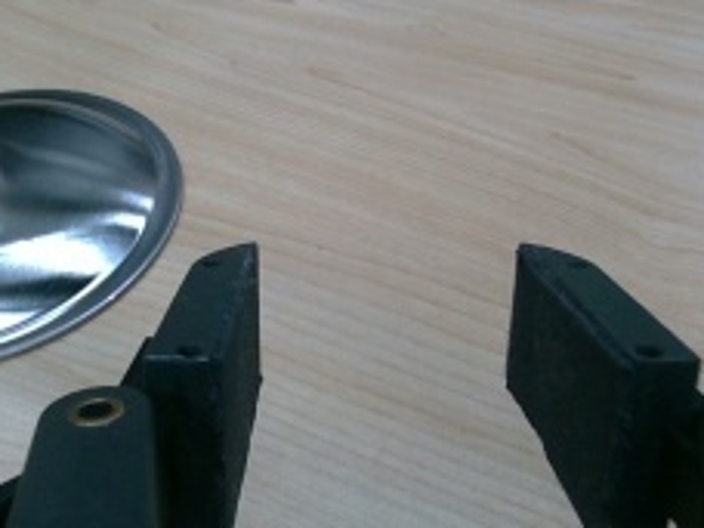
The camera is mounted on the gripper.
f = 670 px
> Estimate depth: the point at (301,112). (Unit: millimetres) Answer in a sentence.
The point at (301,112) lies at roughly 294 mm from the camera.
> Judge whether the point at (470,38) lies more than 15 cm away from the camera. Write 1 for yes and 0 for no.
1
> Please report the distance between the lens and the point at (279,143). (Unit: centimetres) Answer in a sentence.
From the lens, the point at (279,143) is about 28.0 cm away.
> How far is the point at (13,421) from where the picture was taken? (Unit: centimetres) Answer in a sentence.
From where the picture was taken, the point at (13,421) is about 19.6 cm away.
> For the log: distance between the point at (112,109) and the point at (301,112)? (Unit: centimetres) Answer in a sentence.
A straight line from the point at (112,109) to the point at (301,112) would be 8.1 cm long.
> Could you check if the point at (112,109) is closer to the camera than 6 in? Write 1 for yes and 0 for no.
0
